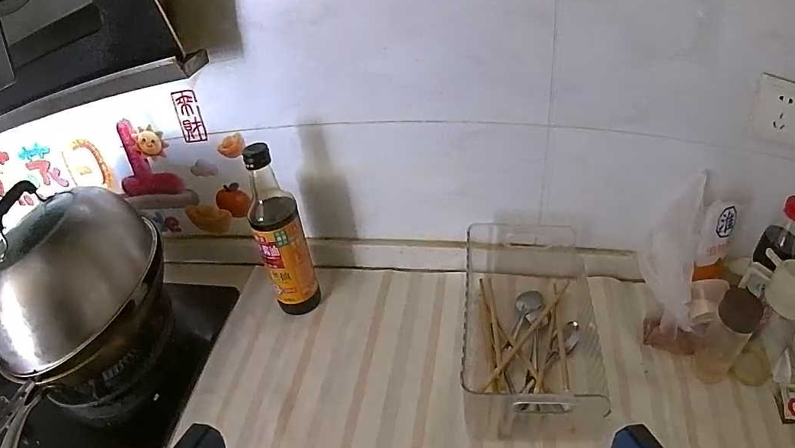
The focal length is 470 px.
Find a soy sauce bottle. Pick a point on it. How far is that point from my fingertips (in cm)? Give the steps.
Where the fingertips would meet: at (412, 414), depth ≈ 13.1 cm
Soy sauce bottle: at (280, 246), depth ≈ 55.7 cm
Forward = object depth - fingertip depth = 55.7 - 13.1 = 42.6 cm
Right of the fingertips ≈ -16.2 cm
Down from the fingertips ≈ -9.0 cm
Straight-line distance = √(forward² + right² + down²) = √(42.6² + (-16.2)² + (-9.0)²) = 46.5 cm
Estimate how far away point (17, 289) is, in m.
0.399
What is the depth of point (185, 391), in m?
0.560
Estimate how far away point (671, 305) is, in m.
0.521
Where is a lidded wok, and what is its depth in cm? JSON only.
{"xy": [69, 288], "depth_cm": 43.0}
